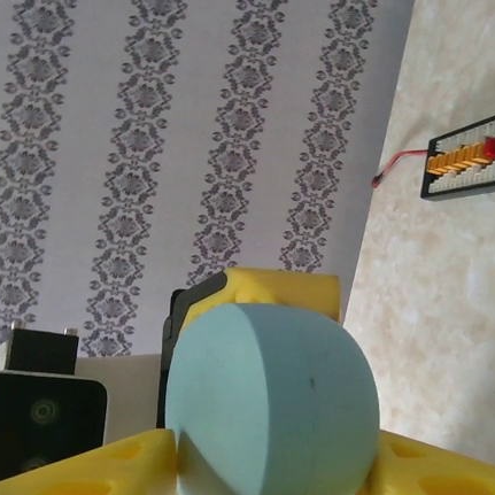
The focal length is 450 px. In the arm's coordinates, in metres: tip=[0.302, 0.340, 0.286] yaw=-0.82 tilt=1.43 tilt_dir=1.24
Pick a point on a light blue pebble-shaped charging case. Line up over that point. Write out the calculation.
Light blue pebble-shaped charging case: at (271, 396)
Where the gripper would land: (266, 451)
Offset right in the picture ≈ 0.024 m
Offset up in the picture ≈ 0.002 m
Picture right, in the arm's axes = (cos(yaw), sin(yaw)) = (cos(-0.82), sin(-0.82)) = (0.682, -0.731)
Picture up, in the arm's axes = (-sin(yaw), cos(yaw)) = (0.731, 0.682)
Move = offset right · picture right + offset up · picture up = 0.024 · (0.682, -0.731) + 0.002 · (0.731, 0.682) = (0.018, -0.016) m
Goal = tip + move = (0.302, 0.340) + (0.018, -0.016) = (0.320, 0.324) m
Length of the move = √(0.018² + (-0.016)²) = 0.024 m
Lined up before the move (within 0.02 m)? 0.024 ≥ 0.02, so no
